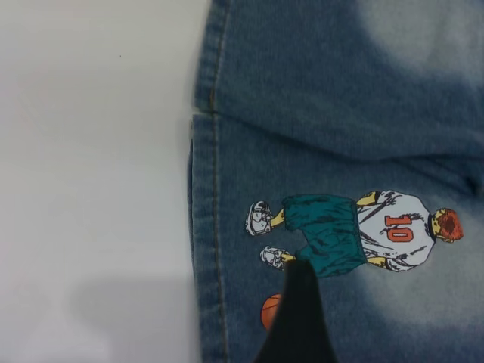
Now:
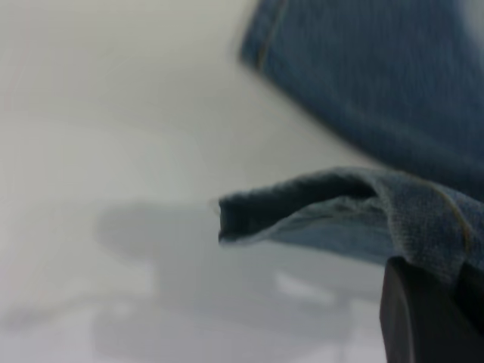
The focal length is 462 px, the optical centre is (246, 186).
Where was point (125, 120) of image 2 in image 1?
[121, 124]
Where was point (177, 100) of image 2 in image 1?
[167, 110]
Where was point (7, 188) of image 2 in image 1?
[14, 176]
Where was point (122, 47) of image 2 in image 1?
[121, 64]
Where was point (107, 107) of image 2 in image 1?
[105, 113]
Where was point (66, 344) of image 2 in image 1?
[57, 315]
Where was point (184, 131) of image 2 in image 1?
[172, 135]
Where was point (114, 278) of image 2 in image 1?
[104, 258]
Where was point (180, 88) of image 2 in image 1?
[170, 100]
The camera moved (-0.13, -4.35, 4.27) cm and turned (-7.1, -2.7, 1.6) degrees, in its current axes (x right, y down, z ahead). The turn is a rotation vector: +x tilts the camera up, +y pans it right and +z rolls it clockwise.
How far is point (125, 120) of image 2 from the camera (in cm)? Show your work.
Match in image 1: (121, 124)
Lens distortion: small
With the camera's turn undone = (121, 124) rotated by (7.1, 2.7, -1.6) degrees = (139, 69)
Disparity in y = 69 - 120 = -51 px
Pixels from centre = 69 - 186 = -117 px
Depth = (focal length * move down - pixels from centre * move ahead) / disparity = (462 * (-4.35) - (-117) * 4.27) / (-51) = (-2009.7 - (-499.59)) / (-51) = -1510.11 / (-51) = 29.6 cm
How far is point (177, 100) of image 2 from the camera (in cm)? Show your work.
Match in image 1: (167, 110)
Lens distortion: small
With the camera's turn undone = (167, 110) rotated by (7.1, 2.7, -1.6) degrees = (184, 52)
Disparity in y = 52 - 100 = -48 px
Pixels from centre = 52 - 186 = -134 px
Depth = (focal length * move down - pixels from centre * move ahead) / disparity = (462 * (-4.35) - (-134) * 4.27) / (-48) = (-2009.7 - (-572.18)) / (-48) = -1437.52 / (-48) = 29.9 cm
